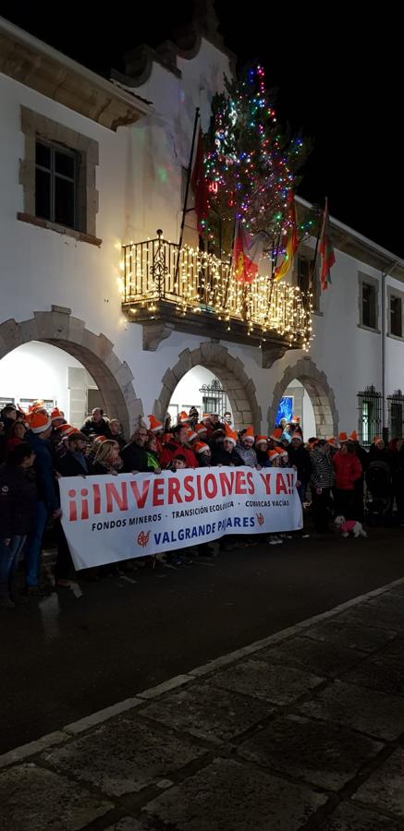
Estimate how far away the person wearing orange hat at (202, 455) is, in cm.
1058.6
